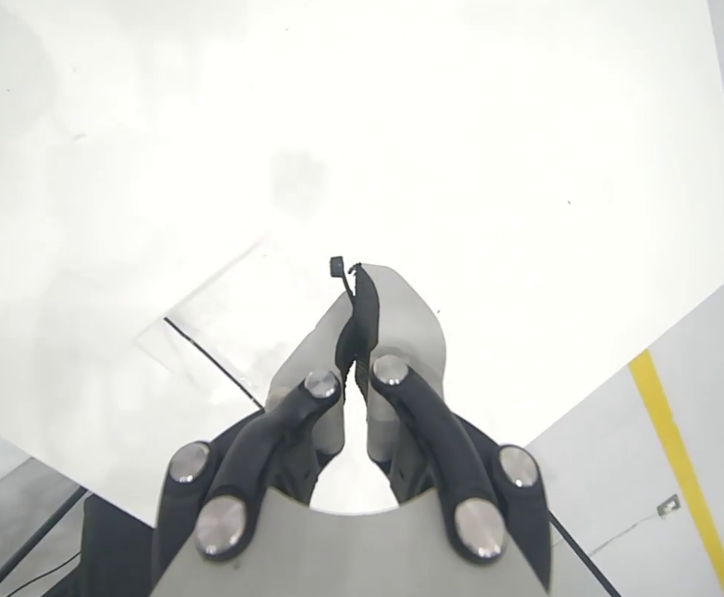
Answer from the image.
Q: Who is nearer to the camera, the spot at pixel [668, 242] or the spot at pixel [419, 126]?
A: The spot at pixel [419, 126].
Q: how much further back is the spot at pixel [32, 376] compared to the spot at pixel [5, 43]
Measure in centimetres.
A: Around 4.8 cm.
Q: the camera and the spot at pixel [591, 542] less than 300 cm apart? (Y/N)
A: Y.
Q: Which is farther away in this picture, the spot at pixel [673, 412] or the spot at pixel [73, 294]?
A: The spot at pixel [673, 412].
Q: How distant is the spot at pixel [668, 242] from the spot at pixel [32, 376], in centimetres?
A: Around 50.4 cm.
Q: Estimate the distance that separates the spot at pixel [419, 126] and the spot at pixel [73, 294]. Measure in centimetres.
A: Around 24.8 cm.
